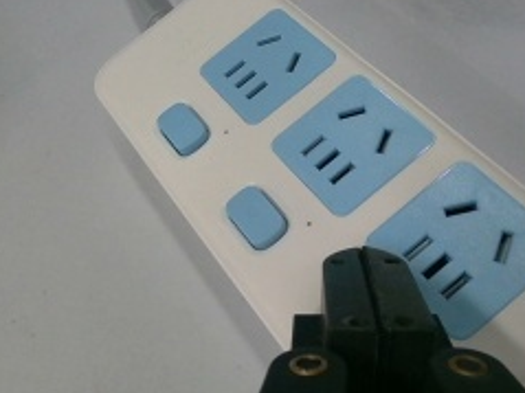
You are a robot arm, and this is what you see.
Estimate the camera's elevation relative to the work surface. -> 5.4 inches
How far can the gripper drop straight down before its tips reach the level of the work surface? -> 1.3 inches
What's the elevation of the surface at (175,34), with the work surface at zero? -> 1.2 inches
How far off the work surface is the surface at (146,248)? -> 0.0 inches
